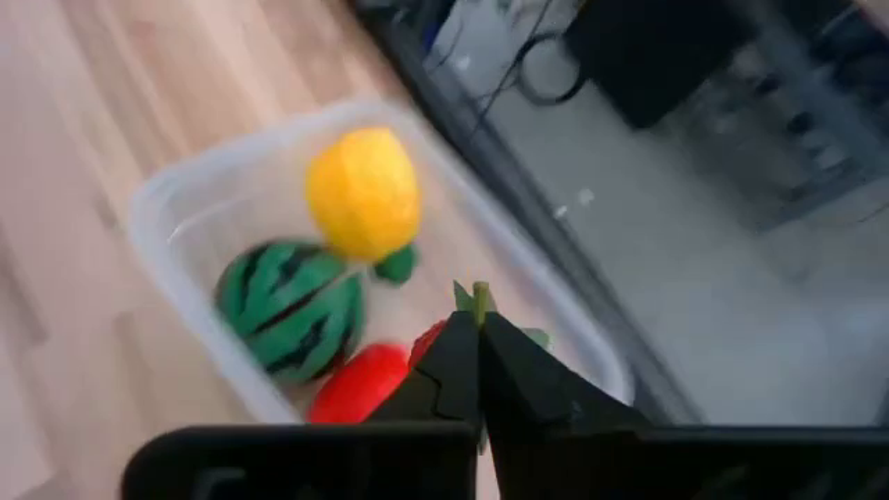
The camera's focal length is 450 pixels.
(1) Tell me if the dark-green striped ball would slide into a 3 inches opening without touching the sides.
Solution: Yes.
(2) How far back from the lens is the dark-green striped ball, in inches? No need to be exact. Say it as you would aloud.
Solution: Seven inches.
